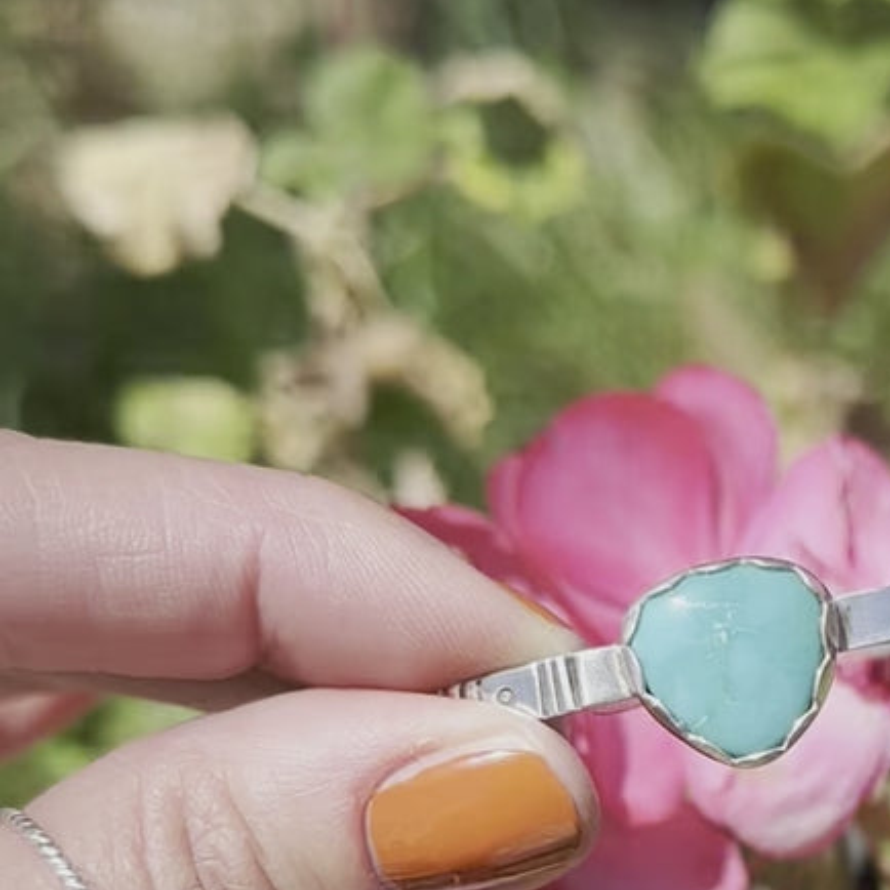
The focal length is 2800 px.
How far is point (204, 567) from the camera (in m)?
0.214
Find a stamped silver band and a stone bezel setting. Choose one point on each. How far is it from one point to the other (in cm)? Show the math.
Stamped silver band: pixel (845, 630), depth ≈ 18.9 cm
Stone bezel setting: pixel (819, 669), depth ≈ 18.9 cm
Difference in the image plane ≈ 0.3 cm
Depth difference = 18.9 - 18.9 = 0.0 cm
Total distance = √(difference in the image plane² + depth difference²) = √(0.3² + 0.0²) = 0.3 cm
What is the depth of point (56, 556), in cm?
21.1
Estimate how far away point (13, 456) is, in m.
0.210
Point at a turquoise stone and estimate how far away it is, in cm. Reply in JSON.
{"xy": [733, 655], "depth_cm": 18.8}
